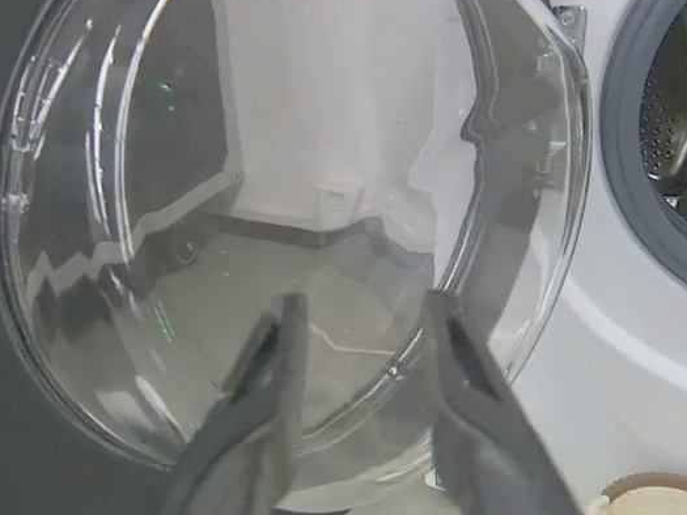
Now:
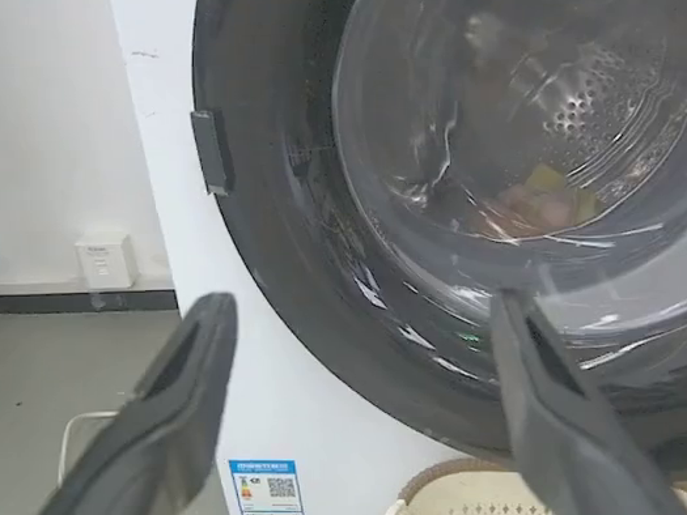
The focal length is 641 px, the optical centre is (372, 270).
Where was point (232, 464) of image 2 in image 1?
hidden
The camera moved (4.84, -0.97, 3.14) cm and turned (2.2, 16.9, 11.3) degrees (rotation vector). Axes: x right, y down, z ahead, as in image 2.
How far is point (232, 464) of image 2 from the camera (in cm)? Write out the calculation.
In image 1: hidden, so can't triangulate
Estimated depth ~ 65.0 cm
